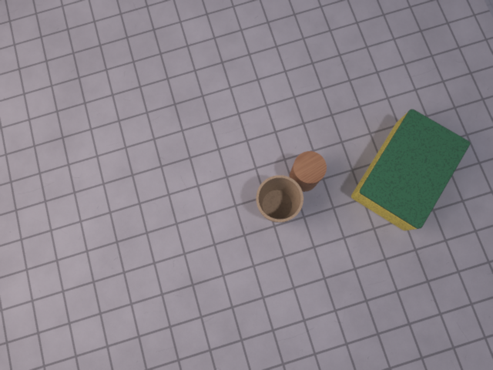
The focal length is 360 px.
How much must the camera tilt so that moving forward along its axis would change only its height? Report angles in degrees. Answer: 11
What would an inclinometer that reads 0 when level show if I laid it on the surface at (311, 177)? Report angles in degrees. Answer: 0
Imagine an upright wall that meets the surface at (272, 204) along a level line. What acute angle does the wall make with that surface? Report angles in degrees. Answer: 90
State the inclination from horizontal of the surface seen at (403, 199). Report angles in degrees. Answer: 0
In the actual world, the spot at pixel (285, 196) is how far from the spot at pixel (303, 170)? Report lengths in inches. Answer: 2
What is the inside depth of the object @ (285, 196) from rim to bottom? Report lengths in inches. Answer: 2
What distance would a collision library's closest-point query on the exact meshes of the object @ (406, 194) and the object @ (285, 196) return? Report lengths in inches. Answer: 2
